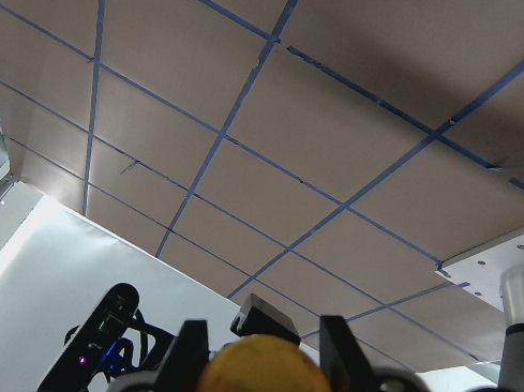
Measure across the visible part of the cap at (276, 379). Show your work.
Real size ≈ 3.2 cm
Opposite edges: (200, 379), (327, 379)
Size in pixels = 327 - 200 = 127 px
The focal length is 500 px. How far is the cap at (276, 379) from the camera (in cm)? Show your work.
Distance = focal length × real size / size in pixels = 500 × 3.2 / 127 = 12.6 cm
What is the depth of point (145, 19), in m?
0.701
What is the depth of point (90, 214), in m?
1.409
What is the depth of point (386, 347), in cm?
123.1
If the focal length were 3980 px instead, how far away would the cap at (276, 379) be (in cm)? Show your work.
Distance = focal length × real size / size in pixels = 3980 × 3.2 / 127 = 100.3 cm
